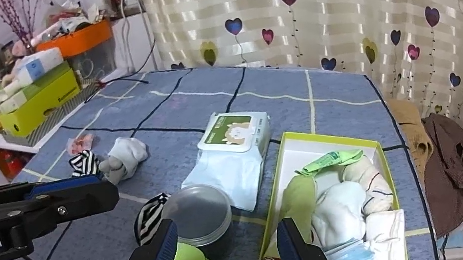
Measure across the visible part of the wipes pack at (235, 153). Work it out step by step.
Actual span ≈ 8.1 cm
Edge pixels: (199, 141), (263, 164)
Span in pixels = √((263 - 199)² + (164 - 141)²) = 68 px
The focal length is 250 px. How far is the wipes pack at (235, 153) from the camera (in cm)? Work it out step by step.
Distance = focal length · actual span / span in pixels = 250 · 8.1 / 68 = 29.8 cm
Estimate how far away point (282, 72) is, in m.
0.597
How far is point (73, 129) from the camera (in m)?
0.523
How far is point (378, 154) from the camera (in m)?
0.311
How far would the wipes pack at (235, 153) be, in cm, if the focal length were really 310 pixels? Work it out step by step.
Distance = focal length · actual span / span in pixels = 310 · 8.1 / 68 = 36.9 cm
